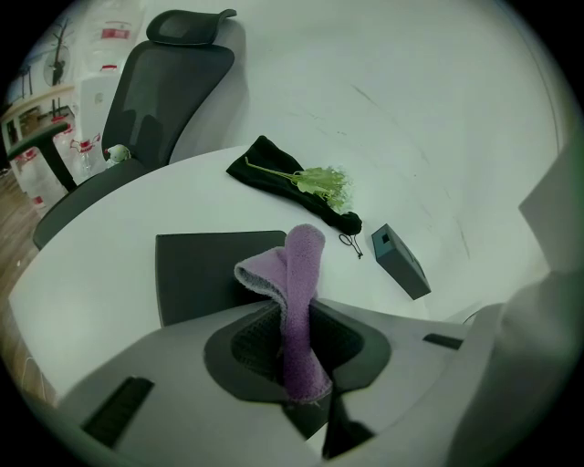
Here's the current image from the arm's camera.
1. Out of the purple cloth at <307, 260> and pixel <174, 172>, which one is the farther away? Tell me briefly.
My answer is pixel <174, 172>.
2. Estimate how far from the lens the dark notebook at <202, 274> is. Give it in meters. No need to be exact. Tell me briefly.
That's 0.11 m.
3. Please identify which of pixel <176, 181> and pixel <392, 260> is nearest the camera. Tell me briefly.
Pixel <176, 181>, by the look of it.
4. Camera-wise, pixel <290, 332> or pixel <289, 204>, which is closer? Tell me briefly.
Looks like pixel <290, 332>.
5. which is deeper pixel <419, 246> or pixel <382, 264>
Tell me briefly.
That's pixel <419, 246>.
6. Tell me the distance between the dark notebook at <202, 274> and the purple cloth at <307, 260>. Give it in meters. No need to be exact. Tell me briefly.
It's about 0.09 m.
